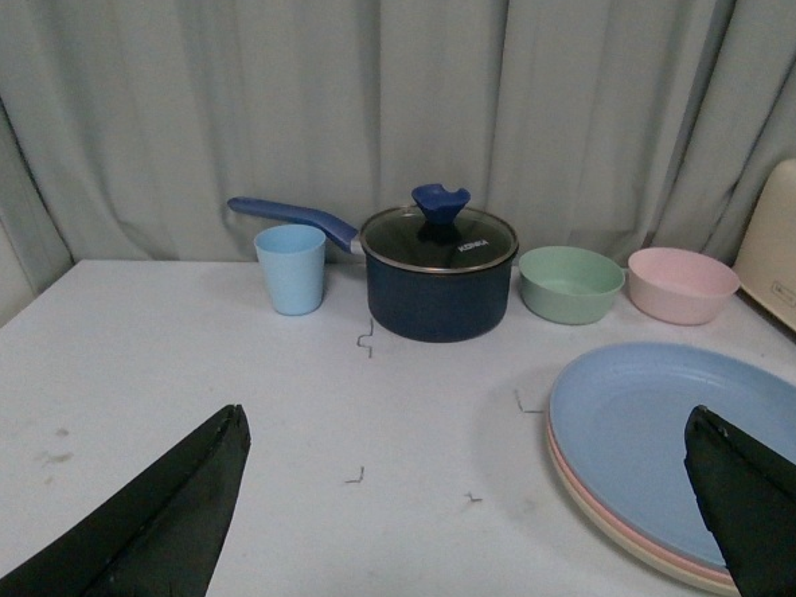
How far the fingers are from the blue plate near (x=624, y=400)?
0.422 m
